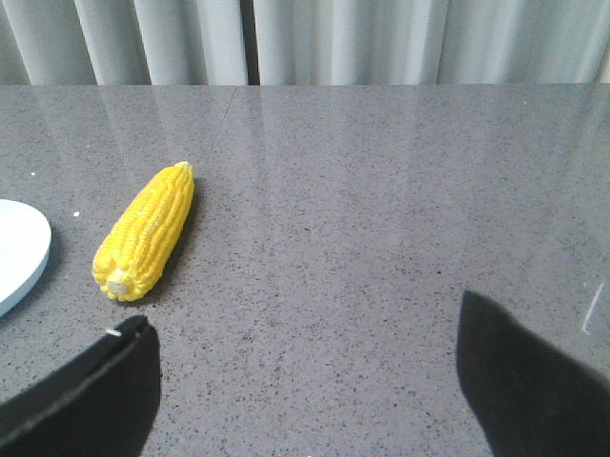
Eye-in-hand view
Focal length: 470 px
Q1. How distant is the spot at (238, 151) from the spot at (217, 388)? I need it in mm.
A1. 323

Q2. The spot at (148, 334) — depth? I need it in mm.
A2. 108

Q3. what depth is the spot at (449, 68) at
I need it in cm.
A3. 74.3

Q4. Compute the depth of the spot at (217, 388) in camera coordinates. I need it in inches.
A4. 12.3

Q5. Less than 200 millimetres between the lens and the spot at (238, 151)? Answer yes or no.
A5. no

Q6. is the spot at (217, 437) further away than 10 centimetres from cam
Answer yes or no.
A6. yes

